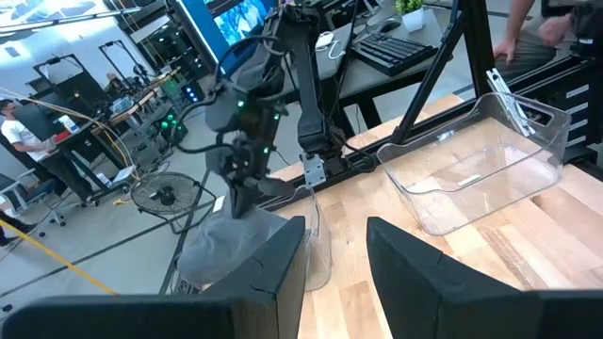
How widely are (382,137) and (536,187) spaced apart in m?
0.361

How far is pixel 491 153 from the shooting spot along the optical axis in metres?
0.586

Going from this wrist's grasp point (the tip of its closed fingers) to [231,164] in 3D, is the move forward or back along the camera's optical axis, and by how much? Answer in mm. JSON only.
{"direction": "forward", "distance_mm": 369}

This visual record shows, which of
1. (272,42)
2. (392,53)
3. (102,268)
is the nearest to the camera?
(272,42)

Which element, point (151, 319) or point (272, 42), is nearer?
point (151, 319)

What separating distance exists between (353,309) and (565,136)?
40.3cm

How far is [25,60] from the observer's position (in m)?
4.347

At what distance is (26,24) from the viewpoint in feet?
14.524

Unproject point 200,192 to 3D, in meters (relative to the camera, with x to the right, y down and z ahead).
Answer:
(-0.927, 0.178, 2.719)

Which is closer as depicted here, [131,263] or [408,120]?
[408,120]

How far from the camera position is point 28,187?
408.0cm

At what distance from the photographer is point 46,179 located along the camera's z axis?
13.939 feet

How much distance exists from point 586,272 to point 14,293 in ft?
15.197

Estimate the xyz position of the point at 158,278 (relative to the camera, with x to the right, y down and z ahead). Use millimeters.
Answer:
(-1114, 810, 2321)

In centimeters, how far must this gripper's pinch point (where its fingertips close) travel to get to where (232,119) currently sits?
36.7

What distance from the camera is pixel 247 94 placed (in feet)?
1.513

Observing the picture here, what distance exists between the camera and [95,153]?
433.0 cm

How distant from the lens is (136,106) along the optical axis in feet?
15.684

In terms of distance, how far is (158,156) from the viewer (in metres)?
4.822

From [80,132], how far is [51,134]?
299mm

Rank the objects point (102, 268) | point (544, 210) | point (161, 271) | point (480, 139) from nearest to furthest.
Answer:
point (544, 210), point (480, 139), point (161, 271), point (102, 268)

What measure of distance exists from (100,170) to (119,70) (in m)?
1.842

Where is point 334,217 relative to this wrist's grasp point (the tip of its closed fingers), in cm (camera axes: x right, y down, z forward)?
(5.3, 7.5, 53.5)

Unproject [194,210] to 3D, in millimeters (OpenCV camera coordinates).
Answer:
(-1058, 366, 2940)

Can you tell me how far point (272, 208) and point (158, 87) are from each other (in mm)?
5434

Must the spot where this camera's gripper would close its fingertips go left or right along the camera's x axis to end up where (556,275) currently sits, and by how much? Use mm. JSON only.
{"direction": "right", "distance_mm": 304}

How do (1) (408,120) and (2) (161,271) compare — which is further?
(2) (161,271)
